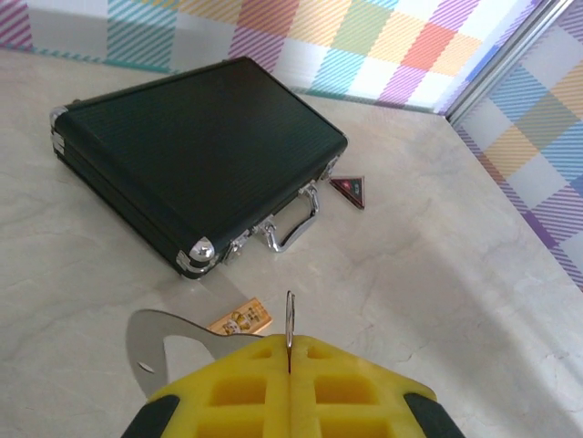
The side of the image the red triangle must move toward to reach the black case seen at (197, 154) is the left.
Pushing the red triangle to the black case seen at (197, 154) moves it, in depth from the camera, closer
Relative to the silver carry handle seen at (308, 191), the black case seen at (197, 154) is, in the camera's directions, 4.6 inches left, 1.2 inches up and 3.5 inches back.
